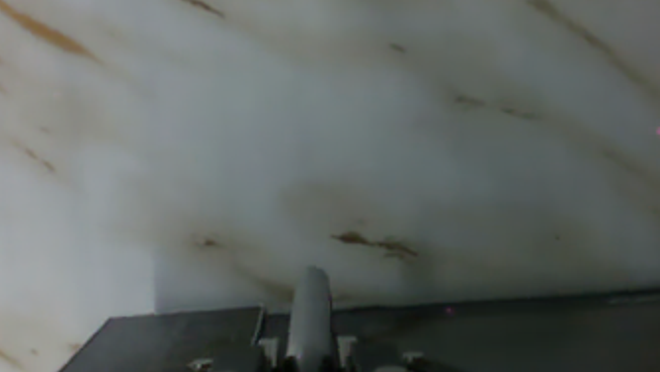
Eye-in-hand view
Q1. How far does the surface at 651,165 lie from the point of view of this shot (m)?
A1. About 0.468 metres.

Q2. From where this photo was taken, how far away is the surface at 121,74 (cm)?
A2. Roughly 46.1 centimetres.

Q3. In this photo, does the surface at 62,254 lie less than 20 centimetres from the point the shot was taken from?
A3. no

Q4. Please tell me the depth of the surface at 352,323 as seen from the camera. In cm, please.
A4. Somewhere near 46.4 centimetres.

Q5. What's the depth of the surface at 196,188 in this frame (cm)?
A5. The depth is 46.8 centimetres.

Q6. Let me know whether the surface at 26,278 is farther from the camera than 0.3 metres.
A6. yes

